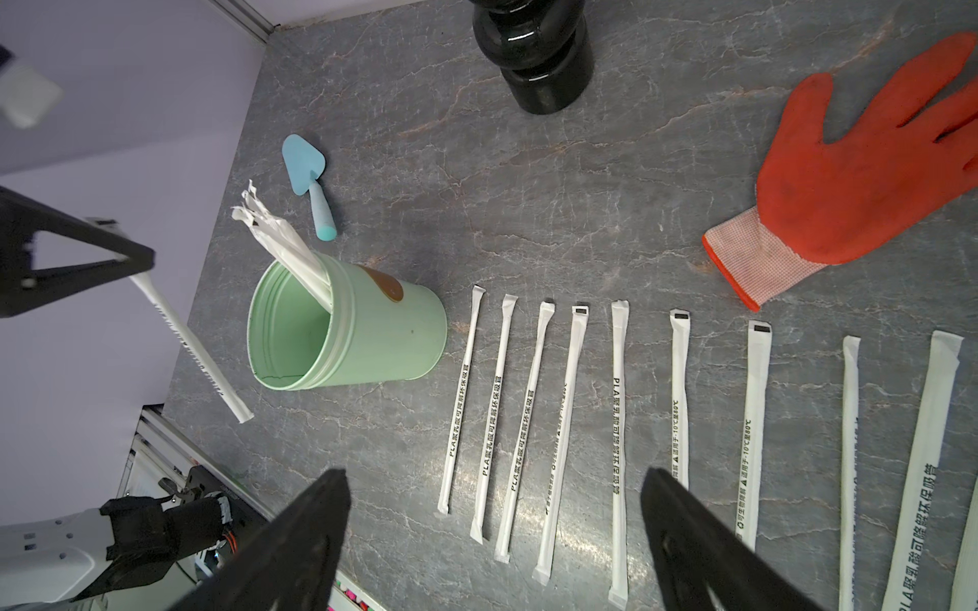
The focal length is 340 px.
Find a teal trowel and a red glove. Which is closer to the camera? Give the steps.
Teal trowel: pixel (303, 160), depth ≈ 53.1 cm
Red glove: pixel (843, 194), depth ≈ 24.9 cm
Depths: 24.9 < 53.1
Answer: red glove
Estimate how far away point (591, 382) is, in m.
0.32
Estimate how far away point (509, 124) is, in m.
0.40
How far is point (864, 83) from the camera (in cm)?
26.4
